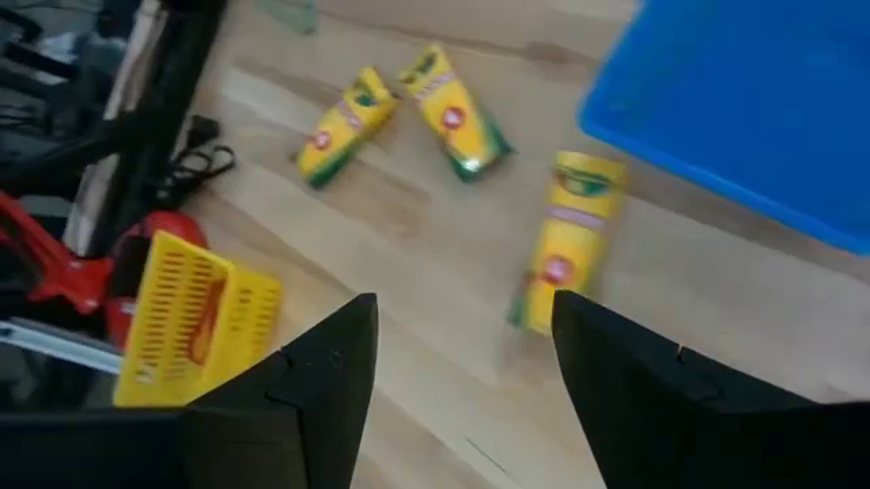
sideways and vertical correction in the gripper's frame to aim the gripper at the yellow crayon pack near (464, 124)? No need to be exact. Right: 1 cm; up: 3 cm.
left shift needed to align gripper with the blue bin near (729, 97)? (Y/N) N.
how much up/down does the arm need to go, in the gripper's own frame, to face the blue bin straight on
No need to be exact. Up: 5 cm.
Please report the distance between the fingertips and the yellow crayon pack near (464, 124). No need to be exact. 18 cm.
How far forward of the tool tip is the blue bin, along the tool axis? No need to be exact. 13 cm.
